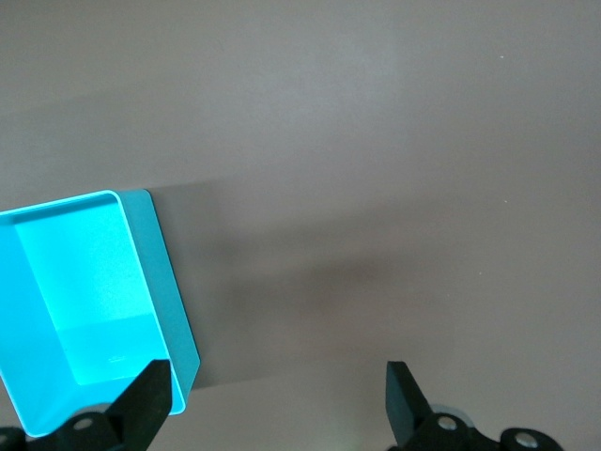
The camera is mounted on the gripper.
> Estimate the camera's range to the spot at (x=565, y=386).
~59.5 centimeters
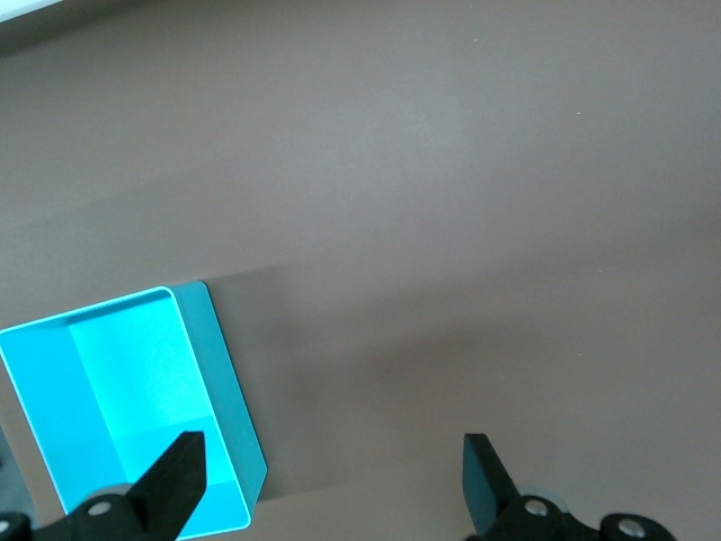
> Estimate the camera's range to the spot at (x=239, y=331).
~61.6 centimeters
